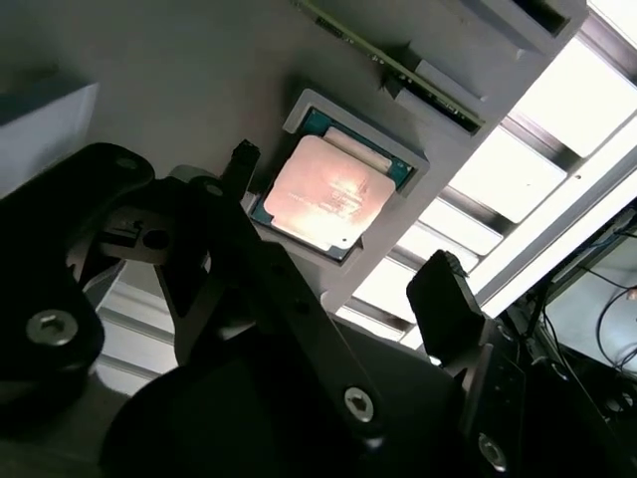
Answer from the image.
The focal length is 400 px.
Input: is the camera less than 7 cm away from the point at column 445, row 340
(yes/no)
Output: no
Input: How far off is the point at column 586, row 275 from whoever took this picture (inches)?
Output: roughly 43.3 in
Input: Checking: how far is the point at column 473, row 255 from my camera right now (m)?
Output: roughly 0.202 m
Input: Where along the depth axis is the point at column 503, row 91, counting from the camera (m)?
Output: roughly 0.149 m
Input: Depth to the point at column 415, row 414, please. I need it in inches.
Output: roughly 2.9 in
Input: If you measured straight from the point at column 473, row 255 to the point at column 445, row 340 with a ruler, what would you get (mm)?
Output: roughly 90 mm
